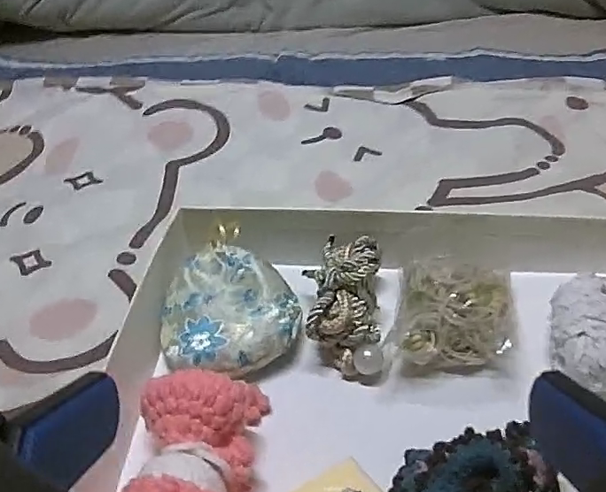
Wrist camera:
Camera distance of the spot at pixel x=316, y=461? I'd say 0.36 m.
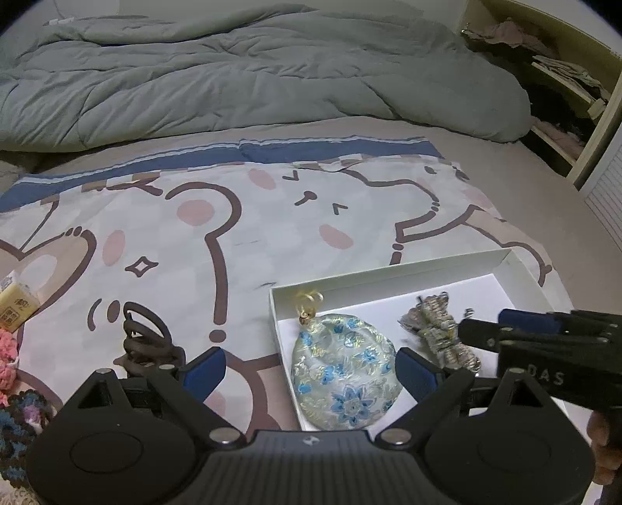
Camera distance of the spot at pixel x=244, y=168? I'd say 0.37 m.
